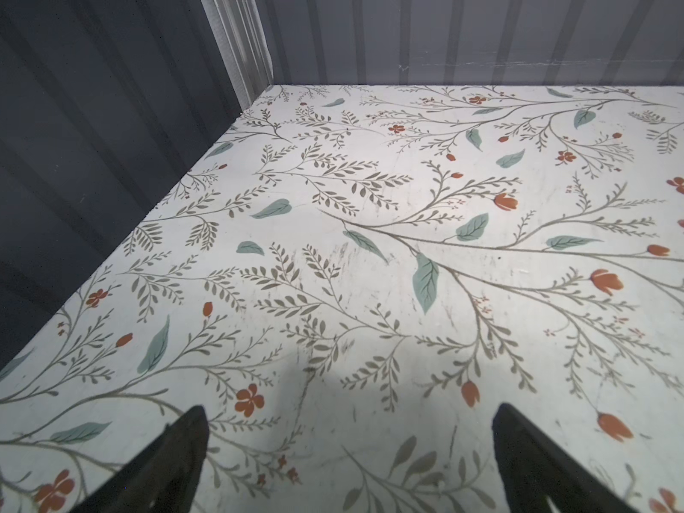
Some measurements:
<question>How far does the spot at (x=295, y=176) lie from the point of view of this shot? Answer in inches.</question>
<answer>10.0in</answer>
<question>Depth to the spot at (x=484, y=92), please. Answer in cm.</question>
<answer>30.1cm</answer>
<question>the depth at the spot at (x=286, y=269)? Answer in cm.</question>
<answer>19.3cm</answer>
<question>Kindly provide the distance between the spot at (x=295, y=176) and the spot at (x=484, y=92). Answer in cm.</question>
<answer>22.1cm</answer>
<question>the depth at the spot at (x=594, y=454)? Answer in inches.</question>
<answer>4.5in</answer>
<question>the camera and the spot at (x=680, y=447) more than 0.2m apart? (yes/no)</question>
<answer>No</answer>
